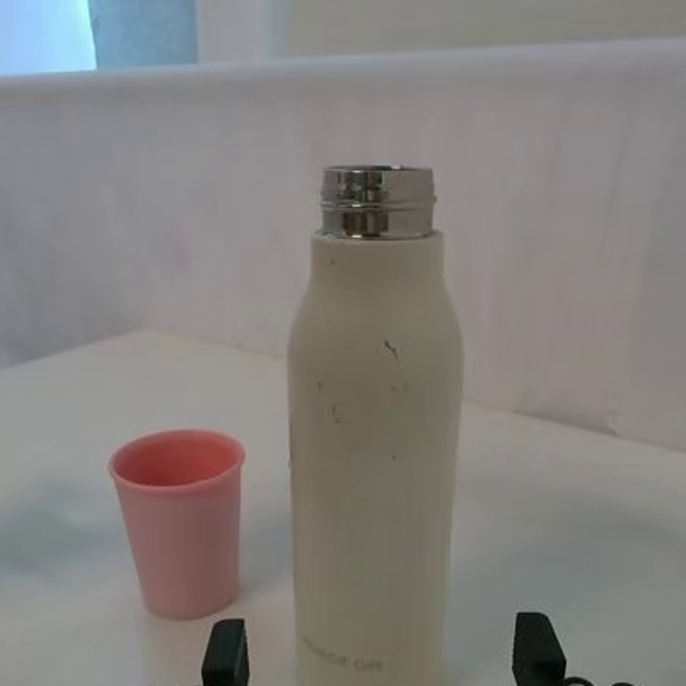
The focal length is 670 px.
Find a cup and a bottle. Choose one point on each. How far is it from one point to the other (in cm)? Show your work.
Cup: at (200, 529), depth ≈ 32.8 cm
Bottle: at (374, 345), depth ≈ 21.6 cm
Offset across the image ≈ 11.2 cm
Depth offset = 32.8 - 21.6 = 11.2 cm
Distance = sqrt(offset across the image^2 + depth offset^2) = sqrt(11.2^2 + 11.2^2) = 15.8 cm
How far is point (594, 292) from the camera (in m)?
0.53
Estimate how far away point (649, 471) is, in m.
0.51
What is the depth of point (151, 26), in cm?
102.5
